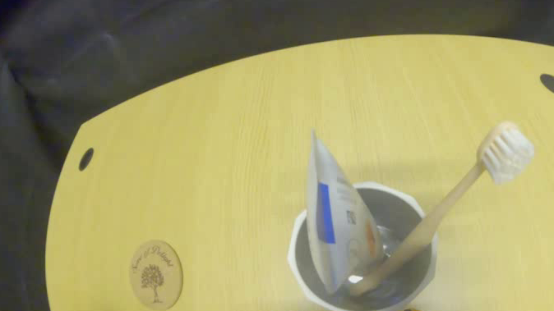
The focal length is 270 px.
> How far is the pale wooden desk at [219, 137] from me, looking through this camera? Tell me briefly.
343 mm from the camera.
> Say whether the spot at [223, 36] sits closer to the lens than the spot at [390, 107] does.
No
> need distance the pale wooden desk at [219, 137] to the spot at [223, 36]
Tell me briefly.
269 mm or so.
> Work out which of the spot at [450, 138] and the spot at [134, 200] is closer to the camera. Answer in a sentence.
It's the spot at [450, 138].
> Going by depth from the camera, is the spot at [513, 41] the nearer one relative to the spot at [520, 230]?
No
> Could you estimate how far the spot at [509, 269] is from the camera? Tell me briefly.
Roughly 138 mm from the viewpoint.
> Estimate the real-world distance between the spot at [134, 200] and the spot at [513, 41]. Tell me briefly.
About 692 mm, straight-line.
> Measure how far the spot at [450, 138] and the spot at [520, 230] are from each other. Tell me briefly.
About 134 mm apart.
